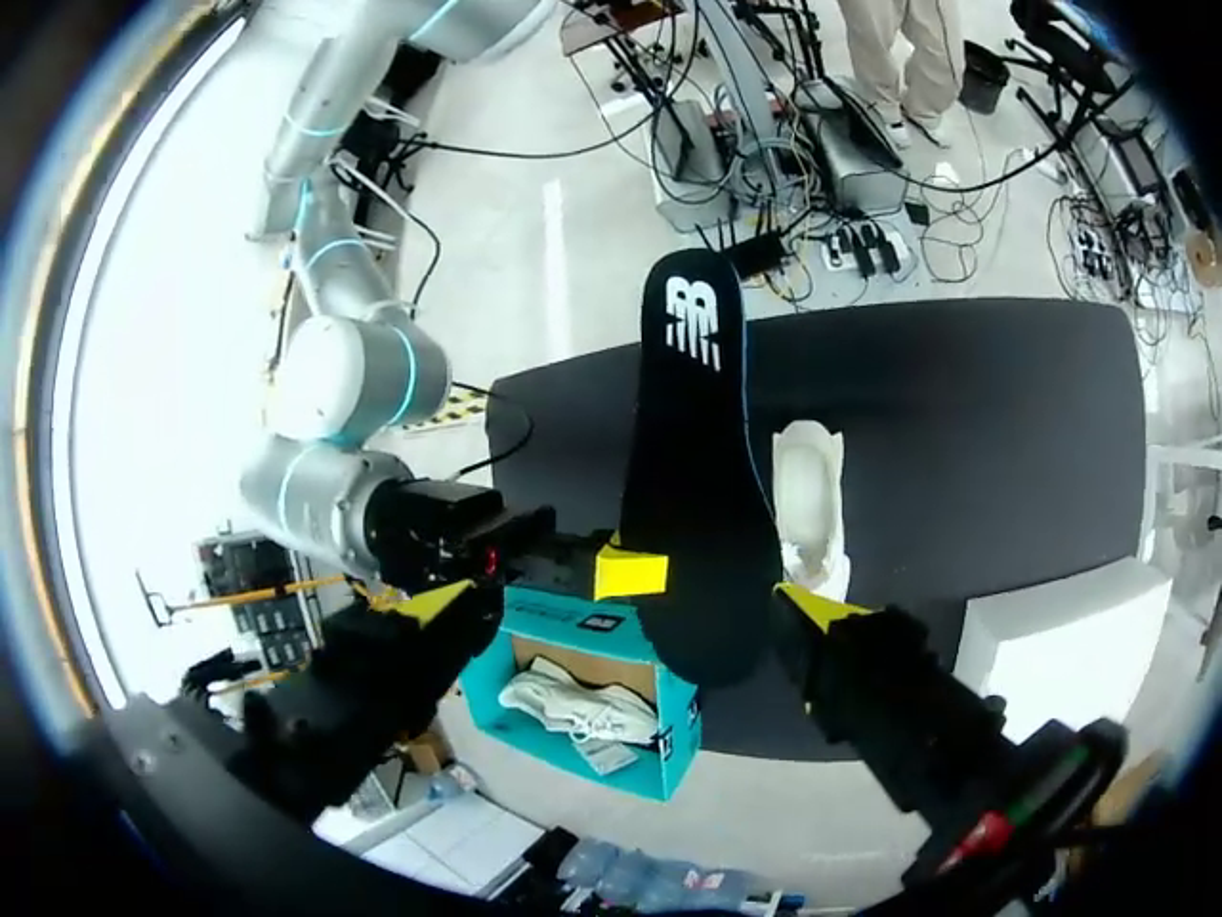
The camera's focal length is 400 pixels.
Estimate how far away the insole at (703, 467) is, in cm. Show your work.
Actual size ≈ 6.6 cm
Opposite edges: (627, 479), (750, 461)
Size in the image = √((750 - 627)² + (479 - 461)²) = 124 px
Distance = focal length × actual size / size in the image = 400 × 6.6 / 124 = 21.3 cm
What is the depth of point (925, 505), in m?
0.40
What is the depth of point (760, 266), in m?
1.06
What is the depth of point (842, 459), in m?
0.46
